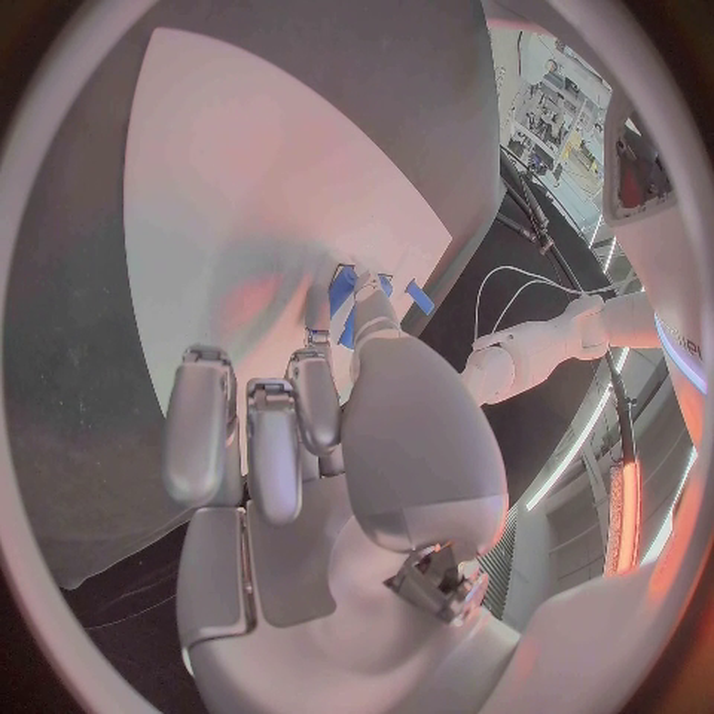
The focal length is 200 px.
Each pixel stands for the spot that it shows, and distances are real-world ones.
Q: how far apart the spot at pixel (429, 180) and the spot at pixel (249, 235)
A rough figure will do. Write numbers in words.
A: Seventeen centimetres.
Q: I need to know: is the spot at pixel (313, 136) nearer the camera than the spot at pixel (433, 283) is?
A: Yep.
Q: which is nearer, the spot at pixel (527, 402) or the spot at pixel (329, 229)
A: The spot at pixel (329, 229).
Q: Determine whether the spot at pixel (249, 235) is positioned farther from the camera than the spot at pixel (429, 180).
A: Nope.
